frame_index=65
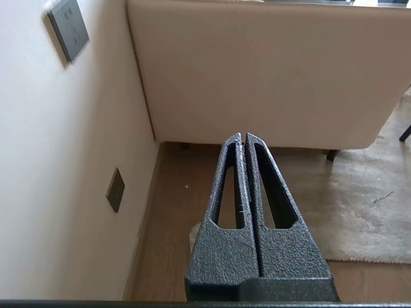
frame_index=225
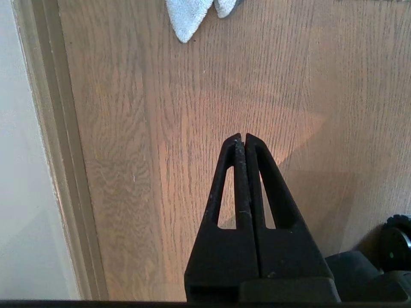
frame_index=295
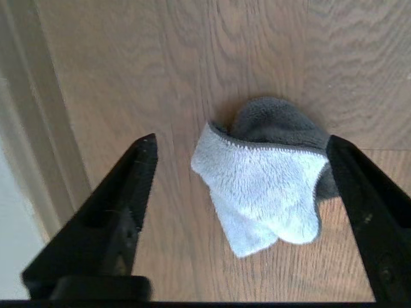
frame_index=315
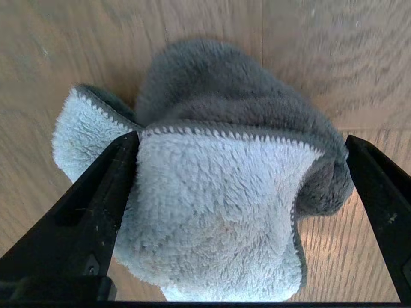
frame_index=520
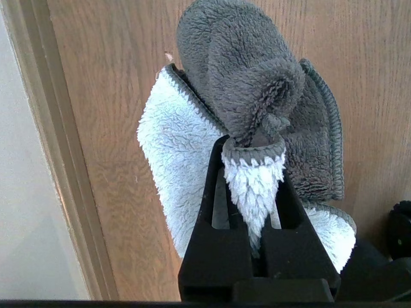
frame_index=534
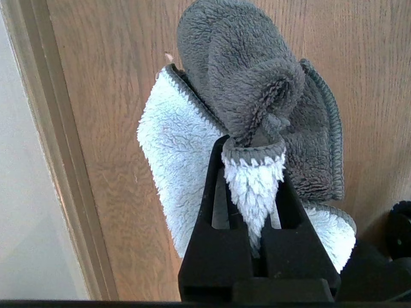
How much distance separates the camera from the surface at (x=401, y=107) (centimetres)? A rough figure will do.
44 centimetres
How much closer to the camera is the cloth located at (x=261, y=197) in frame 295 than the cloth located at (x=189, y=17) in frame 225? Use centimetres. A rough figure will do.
16 centimetres
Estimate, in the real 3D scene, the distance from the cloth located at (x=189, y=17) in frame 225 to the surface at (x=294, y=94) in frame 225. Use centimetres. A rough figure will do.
20 centimetres
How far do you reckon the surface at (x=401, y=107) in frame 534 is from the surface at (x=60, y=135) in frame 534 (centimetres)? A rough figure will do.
54 centimetres
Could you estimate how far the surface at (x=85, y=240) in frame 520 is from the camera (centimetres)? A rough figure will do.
51 centimetres
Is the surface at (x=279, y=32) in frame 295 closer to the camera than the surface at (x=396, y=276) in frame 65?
Yes
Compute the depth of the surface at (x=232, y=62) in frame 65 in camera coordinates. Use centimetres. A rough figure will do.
81 centimetres
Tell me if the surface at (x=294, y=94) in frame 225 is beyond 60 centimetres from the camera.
No
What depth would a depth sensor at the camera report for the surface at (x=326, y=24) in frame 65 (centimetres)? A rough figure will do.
70 centimetres
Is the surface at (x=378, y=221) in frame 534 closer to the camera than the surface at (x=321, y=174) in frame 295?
No
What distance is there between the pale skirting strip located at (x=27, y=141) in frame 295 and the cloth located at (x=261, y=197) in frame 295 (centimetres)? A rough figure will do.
22 centimetres
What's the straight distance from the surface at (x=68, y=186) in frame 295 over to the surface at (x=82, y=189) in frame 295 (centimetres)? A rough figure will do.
2 centimetres
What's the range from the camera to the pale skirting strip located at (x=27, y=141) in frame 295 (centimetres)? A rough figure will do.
27 centimetres
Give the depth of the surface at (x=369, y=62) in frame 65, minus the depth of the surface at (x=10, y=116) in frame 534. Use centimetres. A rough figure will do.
42 centimetres
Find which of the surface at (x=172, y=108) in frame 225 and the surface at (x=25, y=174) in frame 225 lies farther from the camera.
The surface at (x=172, y=108) in frame 225
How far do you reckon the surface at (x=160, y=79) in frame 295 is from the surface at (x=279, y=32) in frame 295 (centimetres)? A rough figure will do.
11 centimetres
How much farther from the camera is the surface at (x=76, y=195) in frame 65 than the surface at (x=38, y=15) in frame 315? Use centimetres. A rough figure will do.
38 centimetres
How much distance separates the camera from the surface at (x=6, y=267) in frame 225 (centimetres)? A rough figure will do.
37 centimetres
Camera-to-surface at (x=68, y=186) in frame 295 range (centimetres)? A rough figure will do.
31 centimetres
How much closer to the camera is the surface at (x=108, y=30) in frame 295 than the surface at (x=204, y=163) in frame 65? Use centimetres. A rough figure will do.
96 centimetres
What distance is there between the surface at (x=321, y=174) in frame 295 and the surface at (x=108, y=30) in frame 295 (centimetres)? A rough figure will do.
22 centimetres
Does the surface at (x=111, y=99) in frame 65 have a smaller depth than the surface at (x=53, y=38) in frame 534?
No
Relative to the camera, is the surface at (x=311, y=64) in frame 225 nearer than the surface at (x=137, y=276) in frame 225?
Yes
